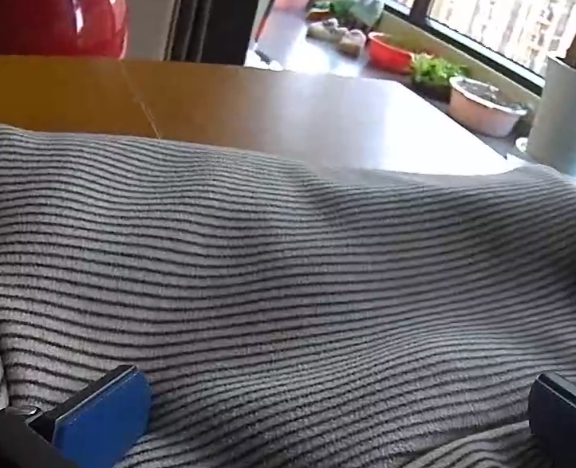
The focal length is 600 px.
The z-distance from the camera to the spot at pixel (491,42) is 2689 millimeters.
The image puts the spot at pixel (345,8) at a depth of 3290 millimeters.
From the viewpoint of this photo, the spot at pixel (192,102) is 395 millimeters away.
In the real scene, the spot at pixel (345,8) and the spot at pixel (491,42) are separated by 964 millimeters, point to point.
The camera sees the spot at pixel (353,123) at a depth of 431 millimeters.
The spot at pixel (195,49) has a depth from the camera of 1173 millimeters.
